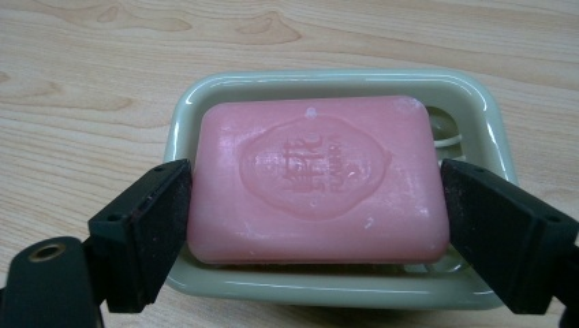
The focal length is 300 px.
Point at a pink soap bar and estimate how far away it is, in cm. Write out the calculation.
Position in the image: (318, 185)
Endpoints: (194, 179), (440, 179)
Apparent size = 440 − 194 = 246 px
Actual size ≈ 6.9 cm
Depth = focal length × actual size ÷ apparent size = 300 × 6.9 ÷ 246 = 8.4 cm
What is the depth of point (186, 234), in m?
0.083
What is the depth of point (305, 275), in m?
0.092
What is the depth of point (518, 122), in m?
0.140
